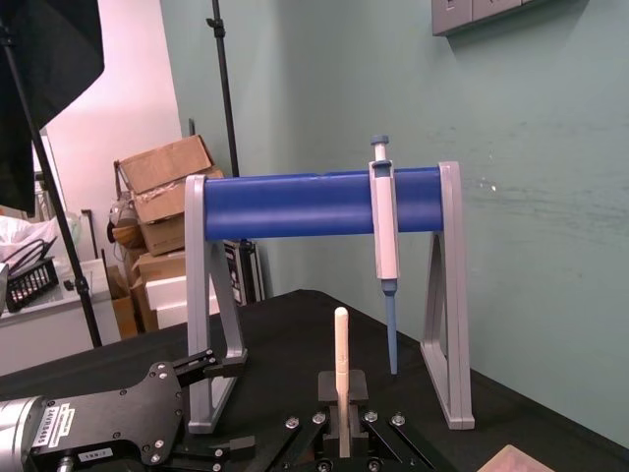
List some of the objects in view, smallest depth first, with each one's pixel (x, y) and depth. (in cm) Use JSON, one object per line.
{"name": "white and blue pipette", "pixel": [381, 175], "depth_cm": 38.6}
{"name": "black light stand", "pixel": [216, 23], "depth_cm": 93.8}
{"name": "black softbox", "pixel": [57, 44], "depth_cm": 97.9}
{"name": "black plastic basket", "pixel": [25, 286], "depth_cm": 103.2}
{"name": "white plastic bag", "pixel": [15, 233], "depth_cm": 115.6}
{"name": "cardboard box", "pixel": [149, 267], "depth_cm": 160.5}
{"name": "cardboard box", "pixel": [167, 200], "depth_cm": 161.2}
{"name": "cardboard box", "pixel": [142, 172], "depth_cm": 161.8}
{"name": "cardboard box", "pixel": [161, 237], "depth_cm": 165.5}
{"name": "cardboard box", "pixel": [148, 317], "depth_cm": 180.9}
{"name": "cardboard box", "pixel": [123, 307], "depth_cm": 196.2}
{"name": "cardboard box", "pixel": [132, 256], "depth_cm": 196.6}

